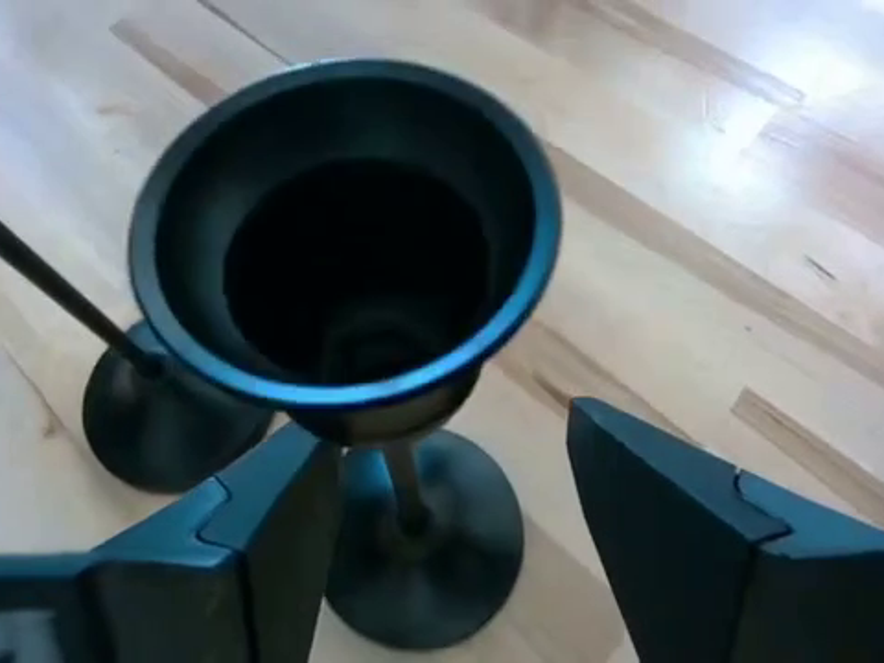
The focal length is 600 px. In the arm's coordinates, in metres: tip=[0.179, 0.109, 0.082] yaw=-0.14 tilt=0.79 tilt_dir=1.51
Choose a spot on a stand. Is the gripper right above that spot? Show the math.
Stand: pixel (428, 553)
Spot straight below the gripper: (467, 503)
Gap right in the image ~ -0.012 m
Gap up in the image ~ -0.014 m
Image right, in the arm's axes = (cos(yaw), sin(yaw)) = (cos(-0.14), sin(-0.14)) = (0.990, -0.140)
Image up, in the arm's axes = (-sin(yaw), cos(yaw)) = (0.140, 0.990)
Move = gap right * image right + gap up * image up = -0.012 * (0.990, -0.140) + (-0.014) * (0.140, 0.990) = (-0.014, -0.012) m
Target = tip + move = (0.179, 0.109) + (-0.014, -0.012) = (0.165, 0.097) m
Length of the move = sqrt((-0.014)**2 + (-0.012)**2) = 0.018 m
Lined up (within 0.02 m)? 0.018 < 0.02, so yes
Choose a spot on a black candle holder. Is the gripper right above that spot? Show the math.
Black candle holder: pixel (347, 221)
Spot straight below the gripper: (467, 503)
Gap right in the image ~ -0.014 m
Gap up in the image ~ 0.013 m
Image right, in the arm's axes = (cos(yaw), sin(yaw)) = (cos(-0.14), sin(-0.14)) = (0.990, -0.140)
Image up, in the arm's axes = (-sin(yaw), cos(yaw)) = (0.140, 0.990)
Move = gap right * image right + gap up * image up = -0.014 * (0.990, -0.140) + 0.013 * (0.140, 0.990) = (-0.012, 0.015) m
Target = tip + move = (0.179, 0.109) + (-0.012, 0.015) = (0.167, 0.124) m
Length of the move = sqrt((-0.012)**2 + 0.015**2) = 0.019 m
Lined up (within 0.02 m)? 0.019 < 0.02, so yes
